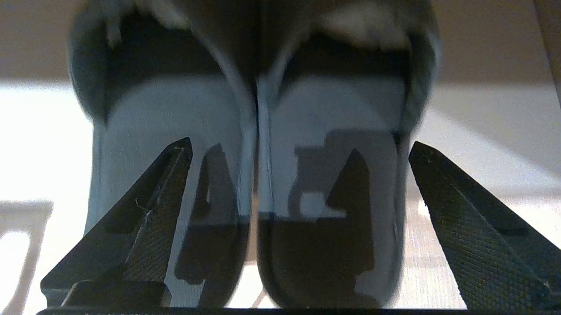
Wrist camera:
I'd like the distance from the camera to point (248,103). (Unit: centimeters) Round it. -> Roughly 16 centimeters.
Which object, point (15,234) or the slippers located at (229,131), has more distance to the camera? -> Point (15,234).
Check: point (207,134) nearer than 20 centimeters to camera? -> Yes.
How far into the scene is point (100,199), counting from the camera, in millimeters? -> Roughly 145 millimeters.
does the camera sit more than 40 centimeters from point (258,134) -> No.
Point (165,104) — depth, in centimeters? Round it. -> Roughly 16 centimeters.
